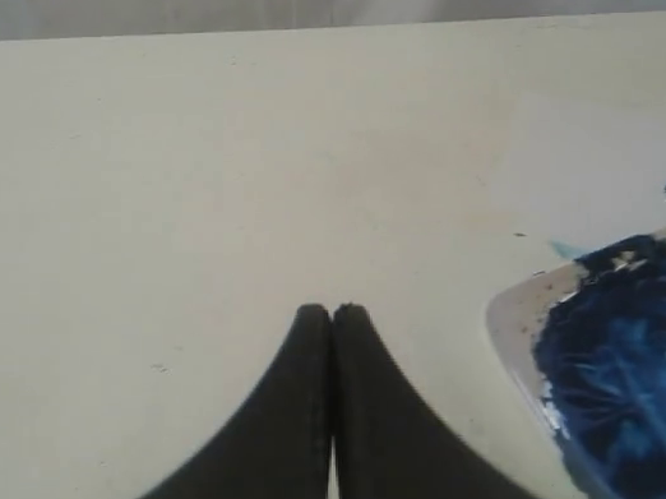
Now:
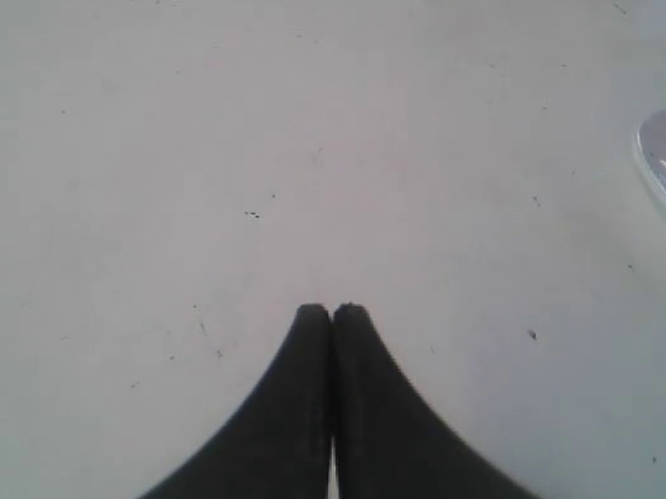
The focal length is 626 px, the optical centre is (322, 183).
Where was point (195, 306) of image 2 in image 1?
[104, 471]
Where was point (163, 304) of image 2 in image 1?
[74, 468]
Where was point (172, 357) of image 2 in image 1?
out of view
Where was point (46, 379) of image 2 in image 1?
out of view
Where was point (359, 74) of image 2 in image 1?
[264, 229]
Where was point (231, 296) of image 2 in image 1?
[138, 460]
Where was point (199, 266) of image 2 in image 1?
[110, 427]
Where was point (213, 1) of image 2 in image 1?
[134, 143]
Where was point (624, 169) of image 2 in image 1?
[477, 336]
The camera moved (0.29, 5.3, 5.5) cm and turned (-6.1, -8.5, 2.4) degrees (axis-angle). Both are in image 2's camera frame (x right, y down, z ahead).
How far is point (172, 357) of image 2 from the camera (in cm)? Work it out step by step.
Same point in image 1: out of view, so can't triangulate
Estimated depth ≈ 25.2 cm
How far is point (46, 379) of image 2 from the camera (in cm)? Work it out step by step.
Same point in image 1: out of view, so can't triangulate
Estimated depth ≈ 25.0 cm
